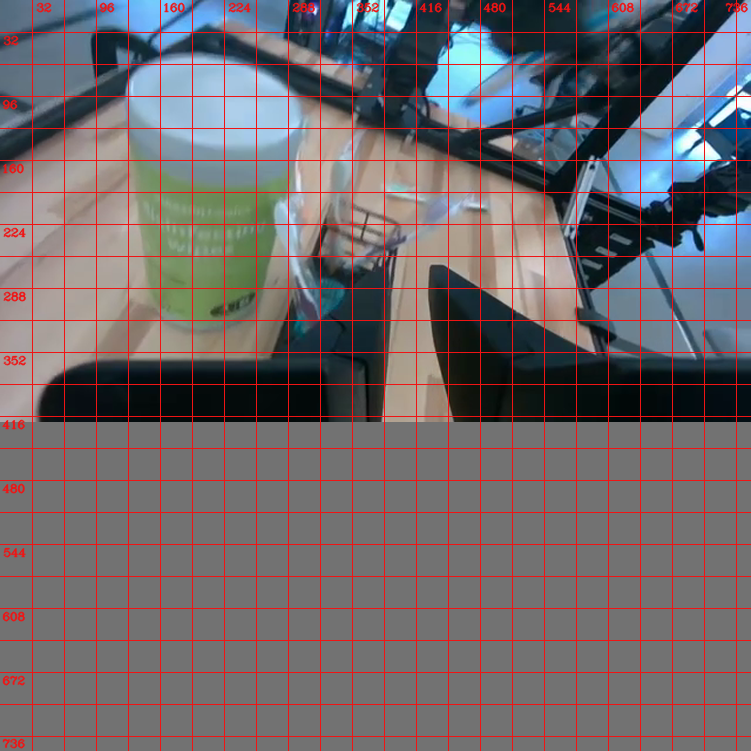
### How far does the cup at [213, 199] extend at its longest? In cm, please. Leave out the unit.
22.3

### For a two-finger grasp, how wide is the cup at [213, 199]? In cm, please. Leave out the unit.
10.3

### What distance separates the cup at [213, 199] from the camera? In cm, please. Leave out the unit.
23.4

